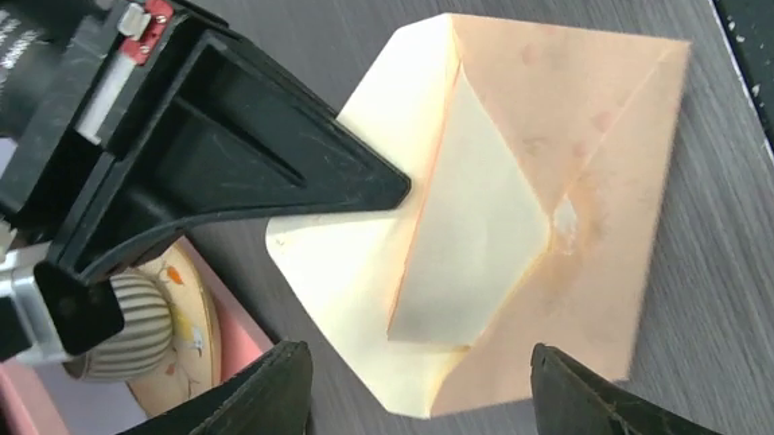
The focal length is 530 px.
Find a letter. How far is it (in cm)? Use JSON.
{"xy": [471, 233], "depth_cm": 20.1}
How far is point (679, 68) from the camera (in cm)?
23.2
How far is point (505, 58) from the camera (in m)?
0.185
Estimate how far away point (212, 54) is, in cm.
16.5
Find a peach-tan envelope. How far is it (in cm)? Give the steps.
Location: (594, 140)
Edge pixels: (427, 417), (501, 19)
Apparent size = sqrt((501 - 427)^2 + (417 - 19)^2) = 405 px
Physical size: about 15.3 cm
Distance = focal length * physical size / apparent size = 530 * 15.3 / 405 = 20.0 cm
